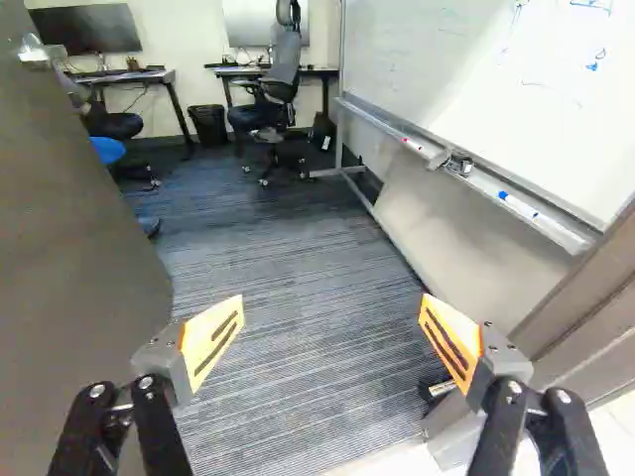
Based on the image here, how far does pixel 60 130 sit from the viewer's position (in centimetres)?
62.6

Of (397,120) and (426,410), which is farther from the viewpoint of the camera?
(397,120)

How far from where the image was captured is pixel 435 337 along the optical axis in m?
0.159

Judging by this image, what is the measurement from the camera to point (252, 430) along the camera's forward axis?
796mm

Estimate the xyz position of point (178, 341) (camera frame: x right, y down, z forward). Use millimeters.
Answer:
(-78, 50, 125)

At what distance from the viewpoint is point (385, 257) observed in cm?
144.5

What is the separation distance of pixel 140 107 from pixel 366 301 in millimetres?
3178

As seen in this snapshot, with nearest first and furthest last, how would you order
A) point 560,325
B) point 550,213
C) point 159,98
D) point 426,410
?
point 560,325 < point 550,213 < point 426,410 < point 159,98

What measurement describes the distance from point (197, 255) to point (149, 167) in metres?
1.381

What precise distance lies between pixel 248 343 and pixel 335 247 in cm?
74.9

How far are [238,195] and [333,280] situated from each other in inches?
46.42

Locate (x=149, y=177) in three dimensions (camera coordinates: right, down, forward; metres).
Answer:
(-1.578, -0.619, 2.100)

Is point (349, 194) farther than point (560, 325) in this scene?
Yes

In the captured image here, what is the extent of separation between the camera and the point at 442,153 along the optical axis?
826 mm

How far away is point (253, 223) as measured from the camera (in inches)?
65.90

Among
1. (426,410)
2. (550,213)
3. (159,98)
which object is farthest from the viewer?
(159,98)

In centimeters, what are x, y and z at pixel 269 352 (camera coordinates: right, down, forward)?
(-24.1, 44.7, 99.6)

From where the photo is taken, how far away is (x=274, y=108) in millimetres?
1951

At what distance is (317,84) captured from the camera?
284.4 cm

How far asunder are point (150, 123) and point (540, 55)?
3.429m

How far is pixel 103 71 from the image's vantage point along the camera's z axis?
2.183m

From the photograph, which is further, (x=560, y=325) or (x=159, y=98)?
(x=159, y=98)

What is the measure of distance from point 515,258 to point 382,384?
0.670 m
